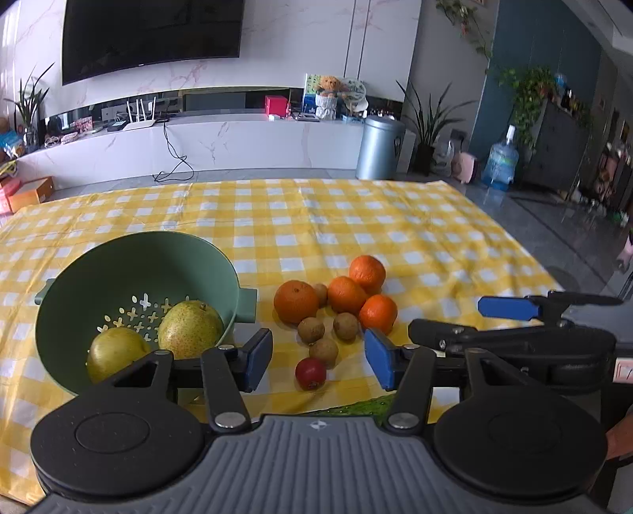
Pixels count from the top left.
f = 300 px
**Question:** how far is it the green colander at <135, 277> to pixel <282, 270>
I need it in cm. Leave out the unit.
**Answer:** 18.6

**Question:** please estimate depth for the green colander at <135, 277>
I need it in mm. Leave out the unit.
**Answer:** 288

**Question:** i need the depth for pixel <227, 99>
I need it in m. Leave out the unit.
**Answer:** 1.639

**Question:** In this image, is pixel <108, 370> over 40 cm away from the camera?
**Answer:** nope

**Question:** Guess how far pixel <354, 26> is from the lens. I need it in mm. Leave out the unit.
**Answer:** 1462

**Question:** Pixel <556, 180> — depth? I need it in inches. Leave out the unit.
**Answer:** 92.7

